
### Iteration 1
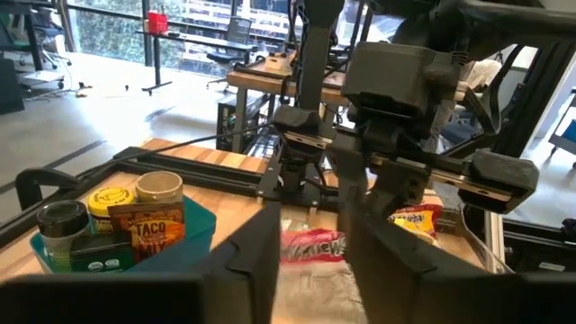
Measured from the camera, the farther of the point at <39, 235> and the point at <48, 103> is the point at <48, 103>.

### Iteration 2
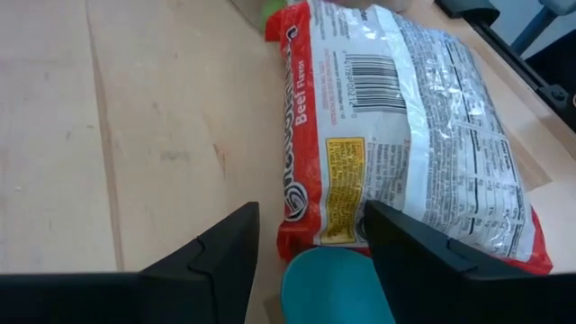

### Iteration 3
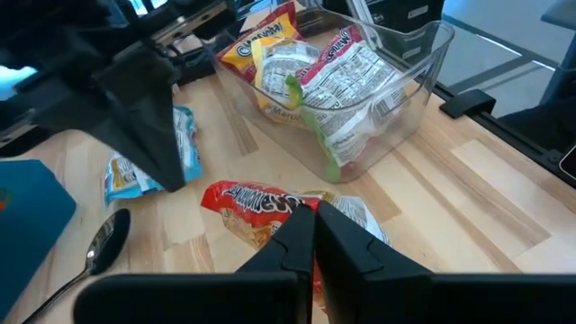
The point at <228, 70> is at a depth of 0.35 m.
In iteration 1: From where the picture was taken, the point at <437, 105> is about 0.18 m away.
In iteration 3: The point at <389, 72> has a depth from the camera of 0.31 m.
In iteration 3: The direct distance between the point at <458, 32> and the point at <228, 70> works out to 2.29 m.
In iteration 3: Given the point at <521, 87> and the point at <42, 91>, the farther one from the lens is the point at <521, 87>.
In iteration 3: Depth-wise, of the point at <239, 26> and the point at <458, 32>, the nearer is the point at <239, 26>.
